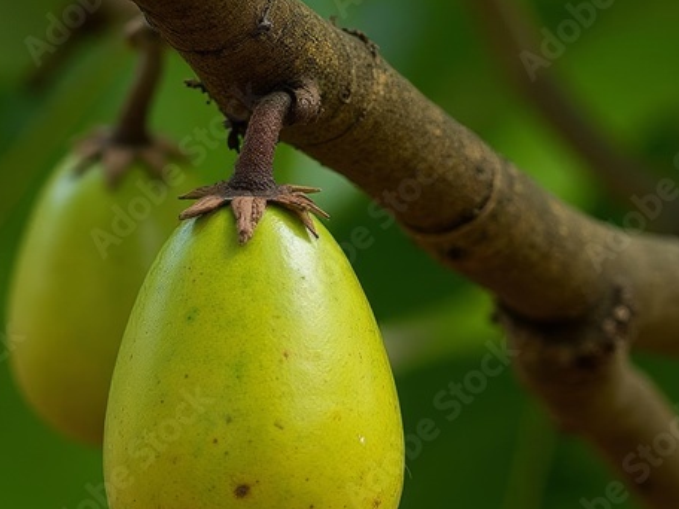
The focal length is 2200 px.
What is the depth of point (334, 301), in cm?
44.5
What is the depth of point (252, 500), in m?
0.433
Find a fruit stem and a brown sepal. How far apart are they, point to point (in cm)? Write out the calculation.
Fruit stem: pixel (140, 87), depth ≈ 54.1 cm
Brown sepal: pixel (253, 204), depth ≈ 44.2 cm
Offset across the image ≈ 4.7 cm
Depth offset = 54.1 - 44.2 = 9.9 cm
Distance = √(offset across the image² + depth offset²) = √(4.7² + 9.9²) = 11.0 cm
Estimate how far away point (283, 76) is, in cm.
42.9
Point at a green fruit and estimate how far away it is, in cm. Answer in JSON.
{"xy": [252, 421], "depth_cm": 43.1}
